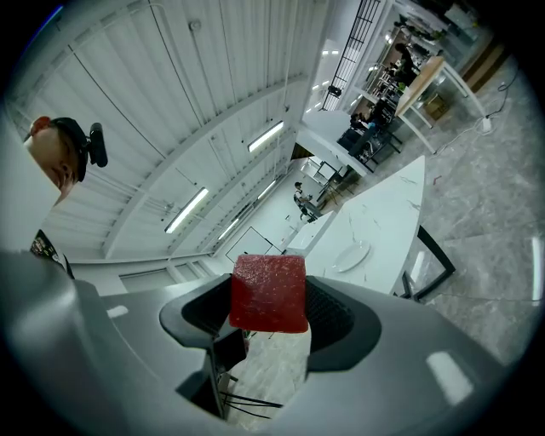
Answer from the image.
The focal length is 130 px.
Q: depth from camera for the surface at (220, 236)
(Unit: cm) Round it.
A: 493
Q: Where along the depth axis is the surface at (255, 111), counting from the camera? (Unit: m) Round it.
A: 2.34
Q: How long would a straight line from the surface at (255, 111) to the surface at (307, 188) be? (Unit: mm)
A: 3715
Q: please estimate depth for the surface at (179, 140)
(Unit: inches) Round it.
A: 61
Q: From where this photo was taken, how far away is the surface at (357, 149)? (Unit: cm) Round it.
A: 280
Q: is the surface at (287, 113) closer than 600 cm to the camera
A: Yes
